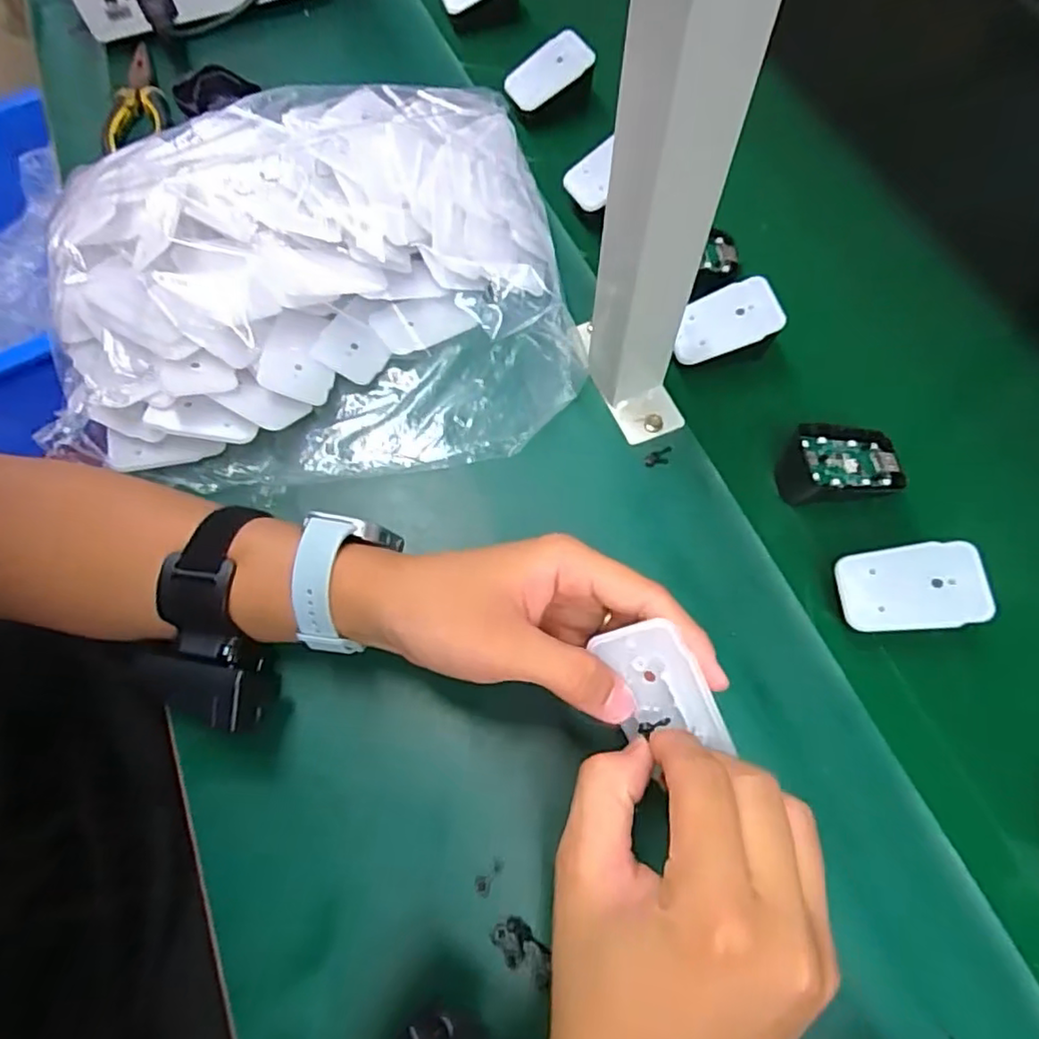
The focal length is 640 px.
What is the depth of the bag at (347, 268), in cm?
41.6
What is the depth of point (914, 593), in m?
0.339
